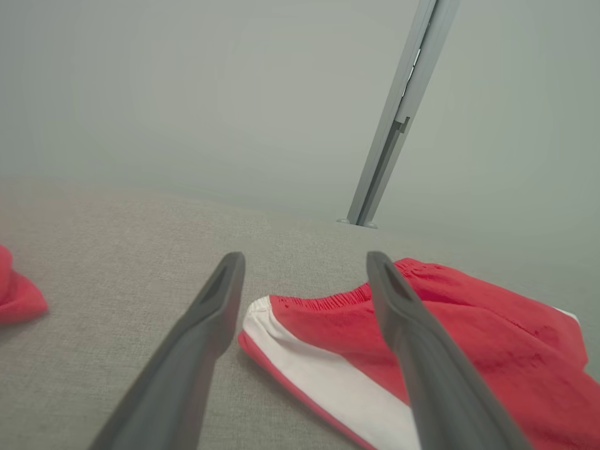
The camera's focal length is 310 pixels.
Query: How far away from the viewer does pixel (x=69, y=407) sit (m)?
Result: 0.159 m
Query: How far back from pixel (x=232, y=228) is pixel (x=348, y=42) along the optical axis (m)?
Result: 0.224 m
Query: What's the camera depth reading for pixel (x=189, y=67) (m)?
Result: 0.584 m
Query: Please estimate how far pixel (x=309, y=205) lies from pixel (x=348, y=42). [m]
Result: 0.342 m
